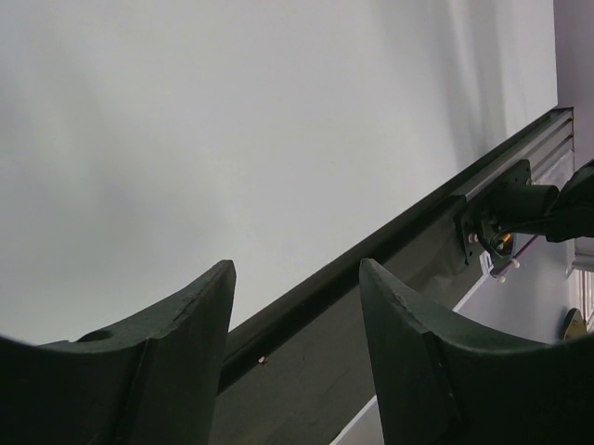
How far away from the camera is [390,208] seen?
1.160ft

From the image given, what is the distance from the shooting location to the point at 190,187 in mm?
227

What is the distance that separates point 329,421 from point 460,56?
40.6 cm

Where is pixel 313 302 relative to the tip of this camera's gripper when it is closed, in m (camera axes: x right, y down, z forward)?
(0.013, 0.048, 0.161)

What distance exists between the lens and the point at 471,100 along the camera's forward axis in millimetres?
429

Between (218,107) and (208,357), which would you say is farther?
(218,107)

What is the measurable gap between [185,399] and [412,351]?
55 mm

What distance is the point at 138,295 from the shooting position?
0.214m

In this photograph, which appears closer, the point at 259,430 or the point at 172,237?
the point at 172,237

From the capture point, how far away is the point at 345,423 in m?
0.339

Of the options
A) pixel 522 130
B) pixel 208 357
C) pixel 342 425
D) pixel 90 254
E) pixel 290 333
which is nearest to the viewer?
pixel 208 357

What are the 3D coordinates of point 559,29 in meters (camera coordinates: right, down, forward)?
(0.423, -0.321, 0.587)

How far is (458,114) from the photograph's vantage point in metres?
0.412

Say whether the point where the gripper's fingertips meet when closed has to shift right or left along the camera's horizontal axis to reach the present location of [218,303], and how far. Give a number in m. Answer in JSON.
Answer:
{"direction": "left", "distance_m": 0.025}

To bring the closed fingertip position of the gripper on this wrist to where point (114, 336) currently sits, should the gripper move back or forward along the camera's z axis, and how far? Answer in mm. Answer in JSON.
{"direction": "back", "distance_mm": 77}

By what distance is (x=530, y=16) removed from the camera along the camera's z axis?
19.73 inches

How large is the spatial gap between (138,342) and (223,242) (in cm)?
18.0

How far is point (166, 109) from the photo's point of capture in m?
0.213

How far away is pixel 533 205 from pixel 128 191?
42.7cm

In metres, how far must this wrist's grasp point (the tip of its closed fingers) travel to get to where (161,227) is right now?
0.108

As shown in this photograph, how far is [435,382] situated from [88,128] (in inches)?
7.87

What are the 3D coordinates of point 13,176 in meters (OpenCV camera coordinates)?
(-0.137, -0.023, 0.172)

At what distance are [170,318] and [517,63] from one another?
1.889ft

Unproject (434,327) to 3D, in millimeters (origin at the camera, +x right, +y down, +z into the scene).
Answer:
(30, 23, 80)

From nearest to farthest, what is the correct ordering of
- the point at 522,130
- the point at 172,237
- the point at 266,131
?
1. the point at 172,237
2. the point at 266,131
3. the point at 522,130

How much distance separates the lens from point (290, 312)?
29.7 cm
